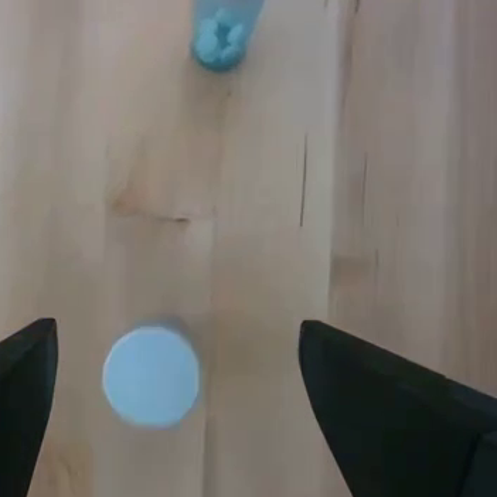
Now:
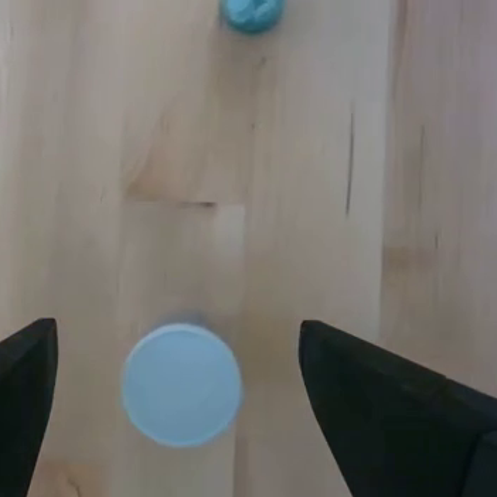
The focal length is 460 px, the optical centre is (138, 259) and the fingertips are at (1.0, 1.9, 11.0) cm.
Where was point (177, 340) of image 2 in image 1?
[146, 340]
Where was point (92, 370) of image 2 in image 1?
[80, 365]
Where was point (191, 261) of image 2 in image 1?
[166, 269]
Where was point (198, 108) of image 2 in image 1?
[172, 135]
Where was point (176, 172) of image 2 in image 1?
[153, 191]
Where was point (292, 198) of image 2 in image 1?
[254, 215]
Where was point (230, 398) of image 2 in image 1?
[190, 388]
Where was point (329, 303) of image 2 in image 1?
[286, 305]
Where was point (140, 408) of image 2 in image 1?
[119, 397]
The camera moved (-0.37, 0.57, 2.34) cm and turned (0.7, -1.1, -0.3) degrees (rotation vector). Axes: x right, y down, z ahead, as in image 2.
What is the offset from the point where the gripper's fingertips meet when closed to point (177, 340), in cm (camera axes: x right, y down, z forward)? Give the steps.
Match in image 1: (146, 340)
Lens distortion: small
Corrected for the turn = (146, 340) rotated by (-0.7, 1.1, 0.3) degrees = (154, 346)
Shift in x = 154 - 177 = -23 px
Pixels from centre = 154 - 138 = 16 px
Depth = (focal length × move right - pixels from centre × move ahead) / shift = (460 × (-0.37) - 16 × 2.34) / (-23) = (-170.2 - 37.44) / (-23) = -207.64 / (-23) = 9.0 cm
Right of the camera = (x - centre x) × depth / focal length = (177 - 138) × 9.0 / 460 = 0.8 cm
Down from the camera = (y - centre y) × depth / focal length = (340 - 259) × 9.0 / 460 = 1.6 cm
From the fingertips = (right, down, depth) - fingertips = (0.8, 1.6, 9.0) - (1.0, 1.9, 11.0) = (-0.2, -0.3, -2.0) cm
Between the fingers? yes
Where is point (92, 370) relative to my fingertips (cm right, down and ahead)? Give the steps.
Match in image 1: (80, 365)
Lens distortion: small
Corrected for the turn = (80, 365) rotated by (-0.7, 1.1, 0.3) degrees = (88, 370)
Shift in x = 88 - 92 = -4 px, too small to triangulate
Depth ≈ 16.0 cm
Right of the camera = (x - centre x) × depth / focal length = (92 - 138) × 16.0 / 460 = -1.6 cm
Down from the camera = (y - centre y) × depth / focal length = (370 - 259) × 16.0 / 460 = 3.9 cm
From the fingertips = (right, down, depth) - fingertips = (-1.6, 3.9, 16.0) - (1.0, 1.9, 11.0) = (-2.6, 2.0, 5.0) cm
Between the fingers? no
